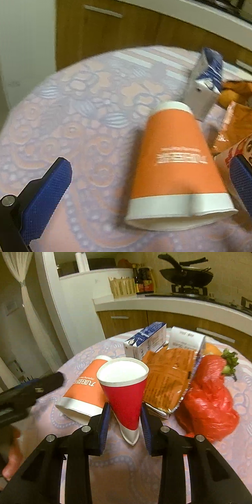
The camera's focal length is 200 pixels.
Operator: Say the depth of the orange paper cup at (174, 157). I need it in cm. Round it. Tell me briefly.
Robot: Somewhere near 15 centimeters.
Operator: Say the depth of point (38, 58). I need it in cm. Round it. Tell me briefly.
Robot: Somewhere near 66 centimeters.
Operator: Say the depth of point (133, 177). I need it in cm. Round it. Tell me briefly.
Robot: Somewhere near 19 centimeters.
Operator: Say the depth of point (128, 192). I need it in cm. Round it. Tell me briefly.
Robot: Somewhere near 18 centimeters.
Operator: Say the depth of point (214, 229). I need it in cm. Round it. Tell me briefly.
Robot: Somewhere near 16 centimeters.
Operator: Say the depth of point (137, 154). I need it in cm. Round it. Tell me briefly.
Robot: Somewhere near 21 centimeters.
